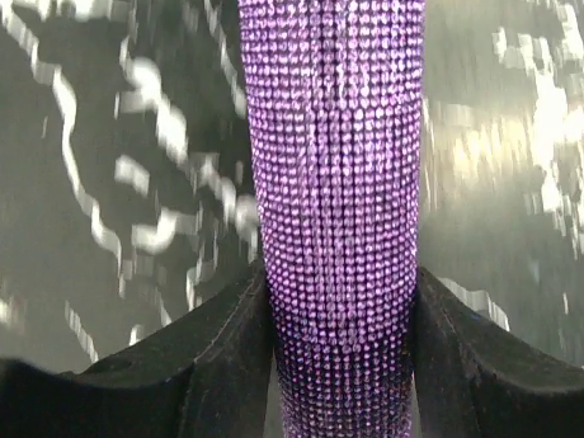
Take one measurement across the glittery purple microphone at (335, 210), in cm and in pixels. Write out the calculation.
Real size ≈ 3.8 cm
Endpoints: (260, 210), (418, 210)
Size in pixels = 418 − 260 = 158 px
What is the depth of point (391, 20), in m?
0.10
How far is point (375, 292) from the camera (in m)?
0.11
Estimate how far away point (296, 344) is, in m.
0.09
